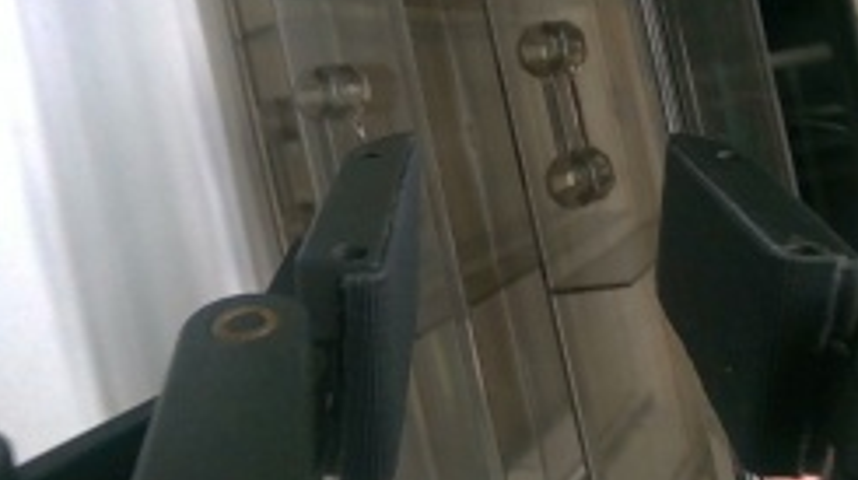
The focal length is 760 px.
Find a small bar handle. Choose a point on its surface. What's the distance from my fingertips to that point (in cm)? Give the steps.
Where the fingertips would meet: pixel (518, 191), depth ≈ 11.2 cm
Small bar handle: pixel (562, 110), depth ≈ 14.8 cm
Ahead = object depth - fingertip depth = 14.8 - 11.2 = 3.6 cm
Right of the fingertips ≈ 1.1 cm
Down from the fingertips ≈ -1.4 cm
Distance = √(ahead² + right² + down²) = √(3.6² + 1.1² + (-1.4)²) = 4.0 cm
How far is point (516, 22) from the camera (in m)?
0.154
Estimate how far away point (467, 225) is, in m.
0.153
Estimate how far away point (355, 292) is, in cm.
6.9
